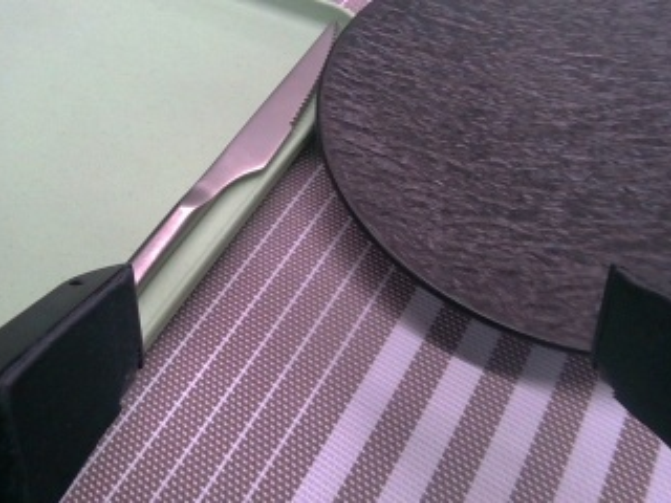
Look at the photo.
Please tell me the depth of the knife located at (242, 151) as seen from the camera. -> 8.0 in.
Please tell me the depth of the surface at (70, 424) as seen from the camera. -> 2.6 in.
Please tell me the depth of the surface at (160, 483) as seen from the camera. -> 5.8 in.
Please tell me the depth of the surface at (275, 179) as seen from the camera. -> 7.8 in.
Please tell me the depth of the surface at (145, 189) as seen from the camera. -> 7.9 in.
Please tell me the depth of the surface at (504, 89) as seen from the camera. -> 8.2 in.
